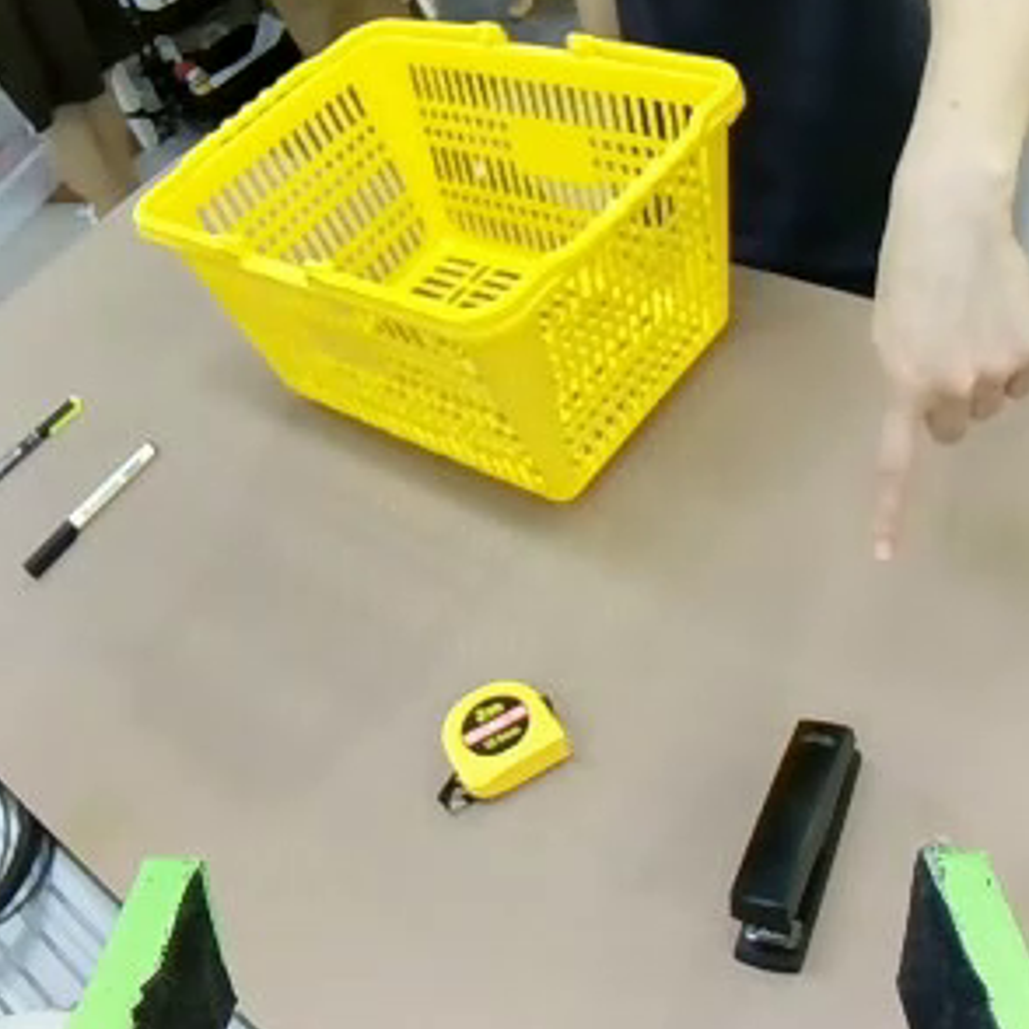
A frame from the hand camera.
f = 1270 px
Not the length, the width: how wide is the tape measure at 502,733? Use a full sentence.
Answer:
To grasp the tape measure at 502,733, the gripper must open about 5.9 centimetres.
